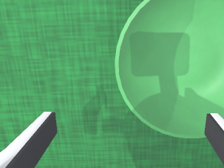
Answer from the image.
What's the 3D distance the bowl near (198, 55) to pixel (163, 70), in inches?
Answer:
My estimate is 1.4 in.
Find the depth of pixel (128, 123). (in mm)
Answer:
203 mm.
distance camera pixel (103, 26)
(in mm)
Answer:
I'd say 171 mm.
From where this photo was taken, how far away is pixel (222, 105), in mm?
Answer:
Approximately 165 mm.
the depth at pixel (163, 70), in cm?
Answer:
The depth is 17.4 cm.
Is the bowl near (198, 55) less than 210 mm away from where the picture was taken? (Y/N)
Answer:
Y
